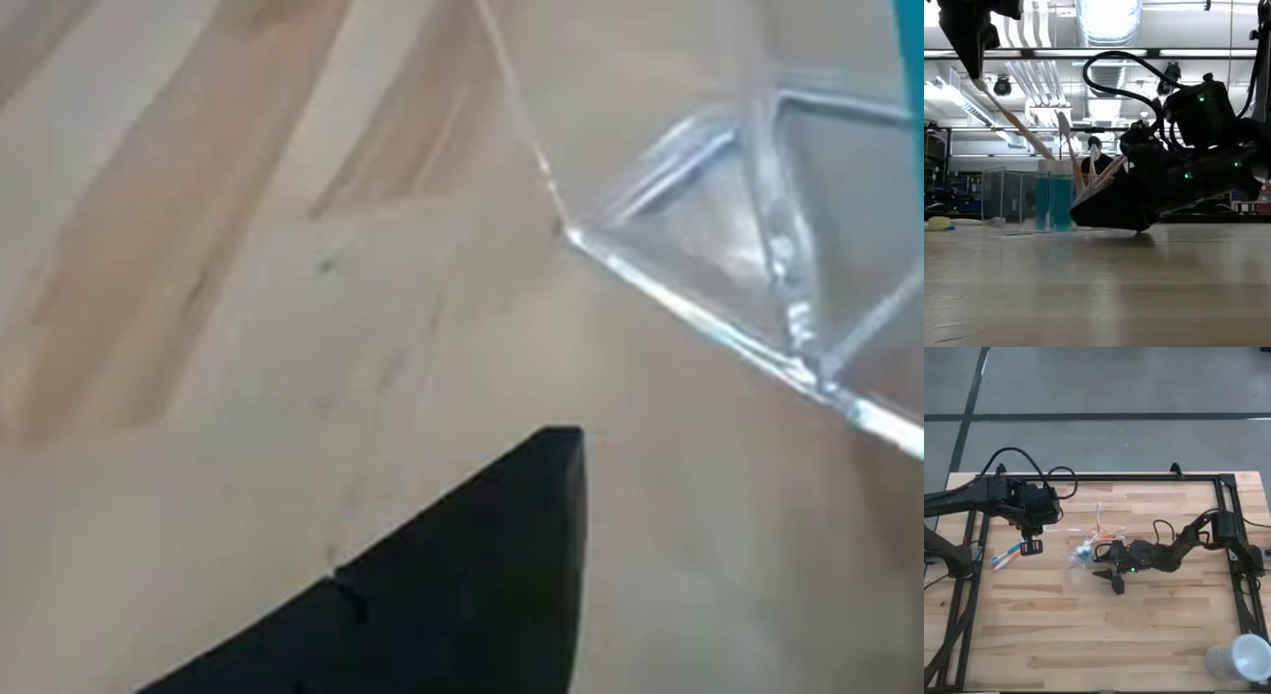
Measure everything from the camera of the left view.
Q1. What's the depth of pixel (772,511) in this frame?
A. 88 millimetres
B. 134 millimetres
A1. B.

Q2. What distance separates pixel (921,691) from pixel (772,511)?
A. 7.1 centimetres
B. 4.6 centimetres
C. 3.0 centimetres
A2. C.

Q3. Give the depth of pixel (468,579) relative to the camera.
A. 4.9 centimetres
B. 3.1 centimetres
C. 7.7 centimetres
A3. C.

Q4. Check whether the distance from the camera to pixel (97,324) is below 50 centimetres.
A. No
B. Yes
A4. B.

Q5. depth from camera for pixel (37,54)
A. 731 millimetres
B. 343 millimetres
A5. B.

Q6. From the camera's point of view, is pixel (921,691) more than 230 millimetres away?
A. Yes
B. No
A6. B.

